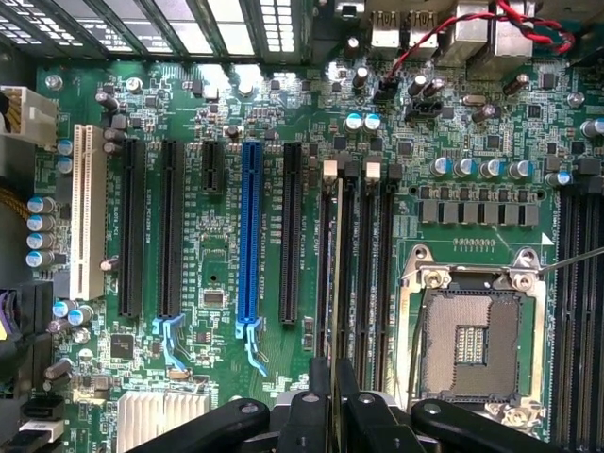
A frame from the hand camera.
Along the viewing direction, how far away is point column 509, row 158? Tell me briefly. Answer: Roughly 192 millimetres from the viewpoint.
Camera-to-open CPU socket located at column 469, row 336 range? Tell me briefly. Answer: 193 millimetres from the camera.
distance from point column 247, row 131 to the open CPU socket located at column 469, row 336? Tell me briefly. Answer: Close to 157 millimetres.
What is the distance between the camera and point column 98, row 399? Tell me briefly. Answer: Estimated at 195 millimetres.
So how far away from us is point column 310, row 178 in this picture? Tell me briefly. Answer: About 193 millimetres.
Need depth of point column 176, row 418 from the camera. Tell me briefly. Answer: The depth is 189 millimetres.
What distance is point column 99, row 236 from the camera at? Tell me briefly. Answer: Point column 99, row 236 sits about 187 millimetres away.
